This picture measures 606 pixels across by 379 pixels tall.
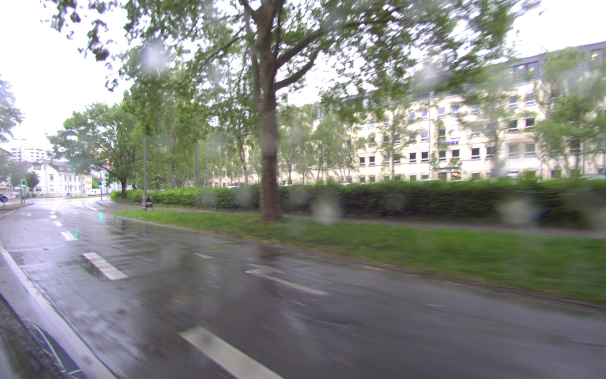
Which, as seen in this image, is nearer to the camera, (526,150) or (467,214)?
(467,214)

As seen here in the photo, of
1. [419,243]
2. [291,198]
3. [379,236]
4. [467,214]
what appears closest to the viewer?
[419,243]

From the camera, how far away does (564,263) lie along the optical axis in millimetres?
5927

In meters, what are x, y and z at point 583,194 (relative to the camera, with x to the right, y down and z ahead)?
(8.98, 0.17, 9.91)

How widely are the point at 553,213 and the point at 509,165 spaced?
4409 centimetres

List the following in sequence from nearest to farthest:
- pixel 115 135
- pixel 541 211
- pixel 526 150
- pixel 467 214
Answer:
pixel 541 211, pixel 467 214, pixel 115 135, pixel 526 150

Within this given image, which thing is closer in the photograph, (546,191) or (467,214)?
(546,191)

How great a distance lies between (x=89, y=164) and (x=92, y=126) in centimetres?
521

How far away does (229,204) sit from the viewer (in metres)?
21.6

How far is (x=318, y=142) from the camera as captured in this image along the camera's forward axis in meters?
34.0

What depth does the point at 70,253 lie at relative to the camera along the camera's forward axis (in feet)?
27.0

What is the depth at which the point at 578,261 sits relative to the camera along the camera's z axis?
6.00 meters

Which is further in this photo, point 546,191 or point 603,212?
point 546,191

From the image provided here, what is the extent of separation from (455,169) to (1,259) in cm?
4726

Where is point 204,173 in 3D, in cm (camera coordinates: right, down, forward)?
(-1519, -237, 5065)

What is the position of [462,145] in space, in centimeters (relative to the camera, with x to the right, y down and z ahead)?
(2680, -686, 5145)

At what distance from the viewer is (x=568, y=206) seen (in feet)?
34.5

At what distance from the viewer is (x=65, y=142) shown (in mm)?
38737

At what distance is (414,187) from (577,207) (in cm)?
513

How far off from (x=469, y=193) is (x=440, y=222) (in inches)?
59.9

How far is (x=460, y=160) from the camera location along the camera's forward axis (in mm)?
51754

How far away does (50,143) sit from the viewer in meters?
35.3

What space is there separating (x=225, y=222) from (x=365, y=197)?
258 inches
